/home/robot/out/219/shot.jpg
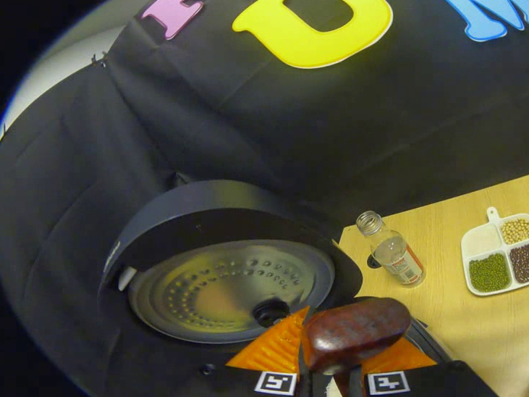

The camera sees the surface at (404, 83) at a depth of 39.1 centimetres.
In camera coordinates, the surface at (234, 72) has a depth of 60.5 centimetres.
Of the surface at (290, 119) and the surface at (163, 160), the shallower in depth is the surface at (290, 119).
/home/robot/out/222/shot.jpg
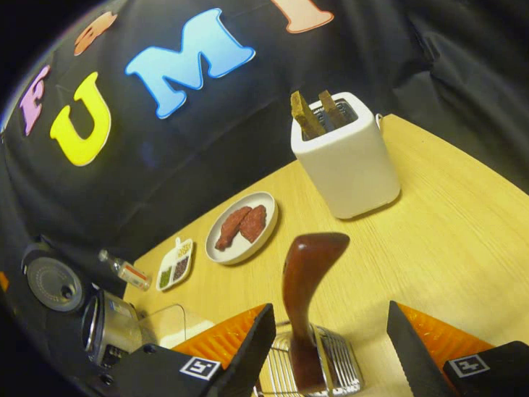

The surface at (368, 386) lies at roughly 13.5 centimetres from the camera.
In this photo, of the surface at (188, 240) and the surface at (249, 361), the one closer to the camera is the surface at (249, 361).
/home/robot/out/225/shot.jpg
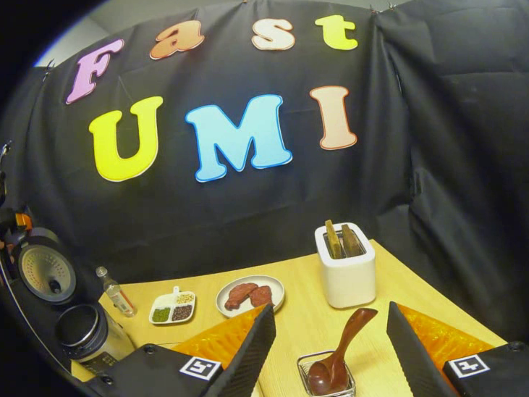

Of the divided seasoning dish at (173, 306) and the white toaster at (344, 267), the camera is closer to the white toaster.
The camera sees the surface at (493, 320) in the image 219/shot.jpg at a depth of 16.3 centimetres.
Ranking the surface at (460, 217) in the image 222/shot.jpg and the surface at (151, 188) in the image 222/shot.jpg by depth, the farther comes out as the surface at (151, 188) in the image 222/shot.jpg.
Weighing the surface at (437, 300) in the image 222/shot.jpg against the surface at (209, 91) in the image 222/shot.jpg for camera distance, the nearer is the surface at (437, 300) in the image 222/shot.jpg.
